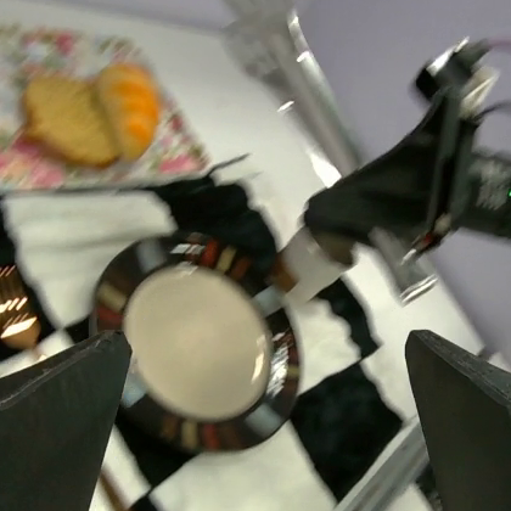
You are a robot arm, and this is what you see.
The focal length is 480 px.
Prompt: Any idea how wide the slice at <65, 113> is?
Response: Maybe 7.8 centimetres.

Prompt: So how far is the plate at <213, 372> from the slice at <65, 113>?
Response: My estimate is 30.2 centimetres.

